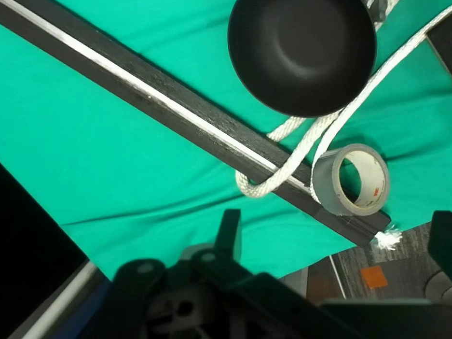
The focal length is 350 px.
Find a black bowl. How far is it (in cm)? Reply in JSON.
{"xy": [302, 57], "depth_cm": 47.2}
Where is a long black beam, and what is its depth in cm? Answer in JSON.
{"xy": [172, 103], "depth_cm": 50.3}
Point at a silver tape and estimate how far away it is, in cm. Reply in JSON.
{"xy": [327, 182], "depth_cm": 46.8}
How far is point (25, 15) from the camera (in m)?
0.493
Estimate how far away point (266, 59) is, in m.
0.472
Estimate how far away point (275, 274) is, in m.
0.639
